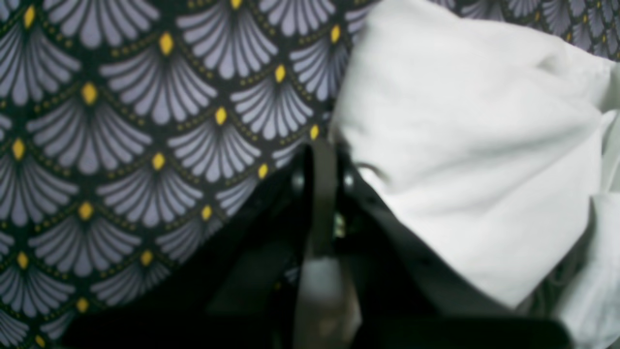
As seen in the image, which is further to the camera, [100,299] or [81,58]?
[100,299]

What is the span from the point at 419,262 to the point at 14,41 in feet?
0.391

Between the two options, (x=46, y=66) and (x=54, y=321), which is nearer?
(x=46, y=66)

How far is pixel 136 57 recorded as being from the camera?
7.8 centimetres

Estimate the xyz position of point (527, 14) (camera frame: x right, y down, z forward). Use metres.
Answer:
(0.104, -0.079, 0.126)

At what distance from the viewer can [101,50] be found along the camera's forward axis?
0.074 m

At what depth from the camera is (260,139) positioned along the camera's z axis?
9.9 cm

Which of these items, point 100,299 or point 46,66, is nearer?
point 46,66

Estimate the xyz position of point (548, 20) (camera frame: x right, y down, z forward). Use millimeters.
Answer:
(120, -81, 133)

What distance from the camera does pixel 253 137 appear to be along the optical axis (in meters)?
0.098

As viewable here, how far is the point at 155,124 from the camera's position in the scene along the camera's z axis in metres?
0.085

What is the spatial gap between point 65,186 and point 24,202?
12 mm

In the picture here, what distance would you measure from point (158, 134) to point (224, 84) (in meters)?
0.027

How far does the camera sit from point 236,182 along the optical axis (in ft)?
0.332

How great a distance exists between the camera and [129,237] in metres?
0.093

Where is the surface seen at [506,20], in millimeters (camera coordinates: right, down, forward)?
(89, -73, 121)

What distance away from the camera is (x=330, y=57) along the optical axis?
0.321 ft

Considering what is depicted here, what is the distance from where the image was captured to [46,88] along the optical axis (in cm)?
7.3

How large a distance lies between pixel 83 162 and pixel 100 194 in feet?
0.038

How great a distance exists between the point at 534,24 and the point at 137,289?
215mm
